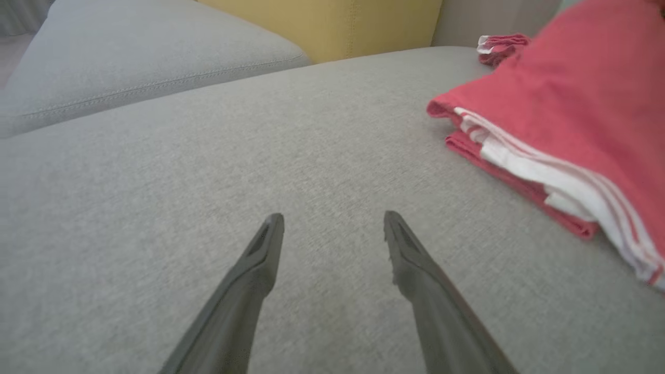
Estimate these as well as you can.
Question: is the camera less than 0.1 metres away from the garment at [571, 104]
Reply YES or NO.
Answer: NO

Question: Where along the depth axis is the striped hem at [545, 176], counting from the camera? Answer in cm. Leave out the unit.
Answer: 15.1

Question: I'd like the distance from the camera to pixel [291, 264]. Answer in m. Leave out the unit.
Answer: 0.124

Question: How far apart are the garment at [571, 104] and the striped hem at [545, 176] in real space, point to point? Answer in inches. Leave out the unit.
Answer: 2.5

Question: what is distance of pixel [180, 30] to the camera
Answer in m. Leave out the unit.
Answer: 0.533

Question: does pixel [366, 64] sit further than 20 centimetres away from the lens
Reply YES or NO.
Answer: YES

